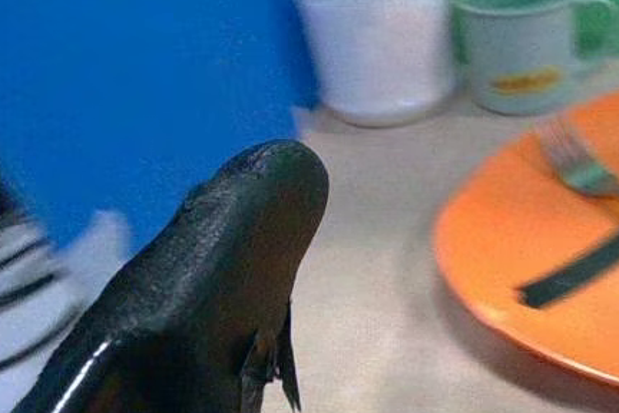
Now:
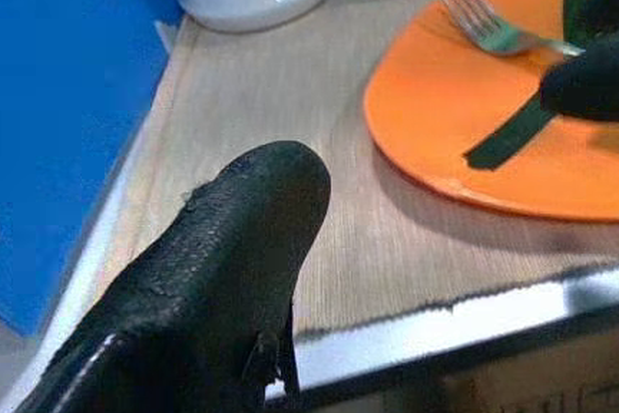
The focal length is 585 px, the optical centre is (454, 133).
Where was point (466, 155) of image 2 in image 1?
[518, 288]
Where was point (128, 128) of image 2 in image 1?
hidden
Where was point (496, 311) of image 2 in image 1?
out of view
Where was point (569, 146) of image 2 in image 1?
out of view
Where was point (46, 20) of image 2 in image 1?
[206, 102]
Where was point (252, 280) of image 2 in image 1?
on the gripper
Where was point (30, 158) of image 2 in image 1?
[164, 212]
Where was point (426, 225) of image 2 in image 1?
[465, 348]
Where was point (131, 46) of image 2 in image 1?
[269, 126]
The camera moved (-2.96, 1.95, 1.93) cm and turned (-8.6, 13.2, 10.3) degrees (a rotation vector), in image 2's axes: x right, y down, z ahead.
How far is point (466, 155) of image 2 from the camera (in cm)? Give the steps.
Match in image 1: (518, 288)
Lens distortion: small
Without the rotation = (518, 288) rotated by (8.6, -13.2, -10.3) degrees = (401, 195)
Shift in x = 401 - 466 = -65 px
Pixels from centre = 401 - 454 = -53 px
Depth = (focal length * move right - pixels from centre * move ahead) / shift = (585 * (-2.96) - (-53) * 1.93) / (-65) = (-1731.6 - (-102.29)) / (-65) = -1629.31 / (-65) = 25.1 cm
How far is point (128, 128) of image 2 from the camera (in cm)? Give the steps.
Match in image 1: hidden, so can't triangulate
Depth: about 31.2 cm
